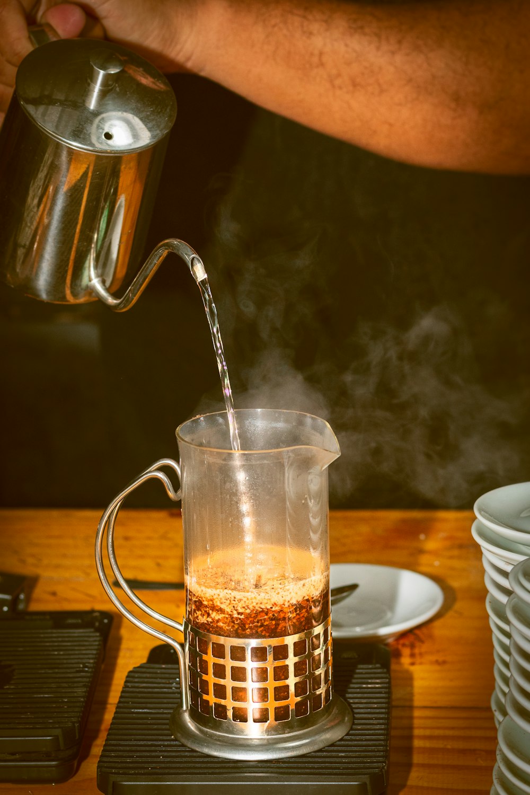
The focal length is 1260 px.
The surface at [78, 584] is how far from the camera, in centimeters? Approximately 93.5 cm
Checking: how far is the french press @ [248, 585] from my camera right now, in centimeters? Approximately 66.4 cm
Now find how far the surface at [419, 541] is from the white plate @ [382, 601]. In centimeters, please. Approximately 13.1 cm
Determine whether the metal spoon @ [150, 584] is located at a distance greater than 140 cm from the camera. No
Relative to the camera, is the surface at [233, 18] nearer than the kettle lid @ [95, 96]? No
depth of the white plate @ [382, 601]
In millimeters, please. Approximately 891 mm
